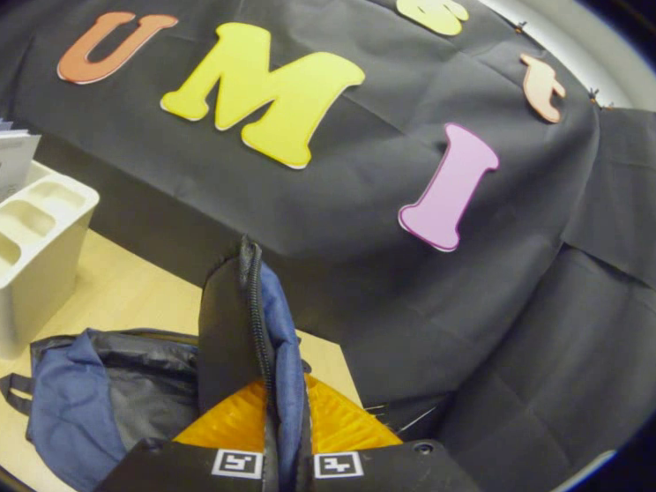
Q1. What distance separates the point at (40, 320) from the schoolbag at (114, 388)?
A1. 15.5 cm

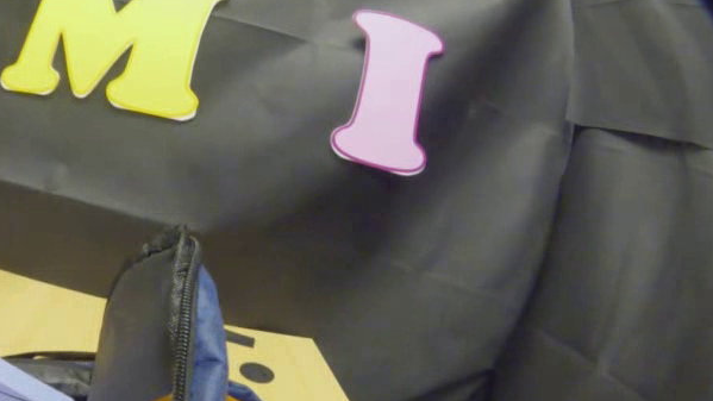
Q2. What distance separates the point at (411, 179) from the point at (243, 246)?
A2. 30.7 cm

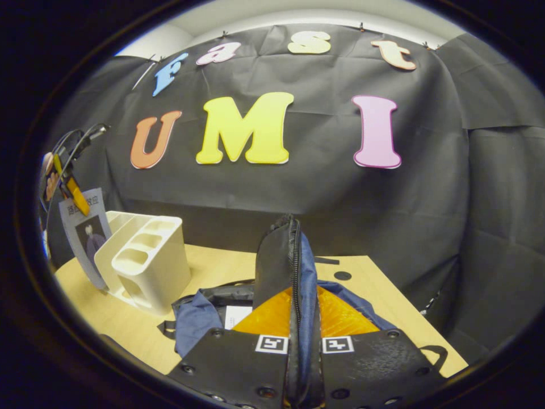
Q3. What distance separates the blue schoolbag at (198, 320) from the white-paged book at (238, 315)?
A3. 8.7 cm

